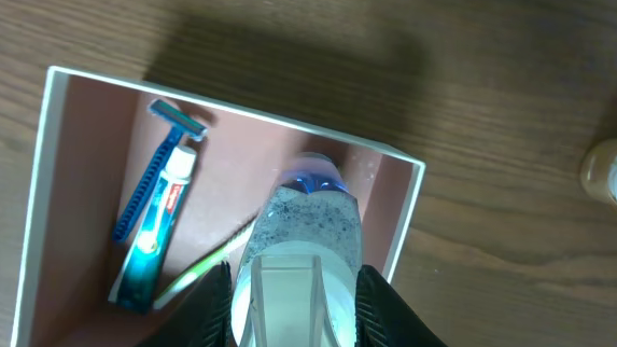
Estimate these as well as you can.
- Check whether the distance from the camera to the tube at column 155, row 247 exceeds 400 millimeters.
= no
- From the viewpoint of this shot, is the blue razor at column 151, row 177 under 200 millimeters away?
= no
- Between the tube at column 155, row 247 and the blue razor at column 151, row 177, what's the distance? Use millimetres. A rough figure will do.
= 51
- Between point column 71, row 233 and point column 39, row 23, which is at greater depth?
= point column 39, row 23
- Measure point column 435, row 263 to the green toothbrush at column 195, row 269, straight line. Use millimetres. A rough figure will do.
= 182
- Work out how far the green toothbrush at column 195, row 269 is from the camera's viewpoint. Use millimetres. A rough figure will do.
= 266
